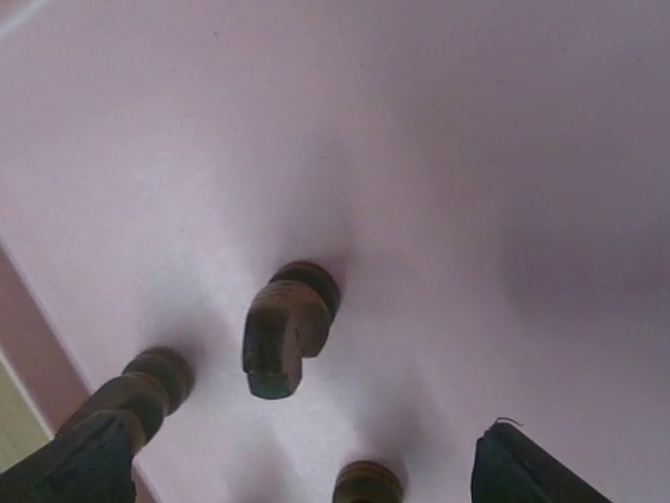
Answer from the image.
The pink plastic tray at pixel 559,123 sits 4.4 inches from the camera.
When point 323,436 and the dark brown wooden knight at pixel 289,323 are compared by distance to the camera, the closer is the dark brown wooden knight at pixel 289,323.
In camera coordinates, point 207,53 has a depth of 4.6 inches.
Relative to the camera, point 239,63 sits at a depth of 4.6 inches.
The estimated depth of point 326,129 from the camera is 4.6 inches.
Point 607,102 has a depth from the camera of 4.3 inches.
From the look of it, point 592,160 is 4.4 inches from the camera.
The dark brown wooden knight at pixel 289,323 lies at a distance from the pink plastic tray at pixel 559,123 of about 2.6 inches.
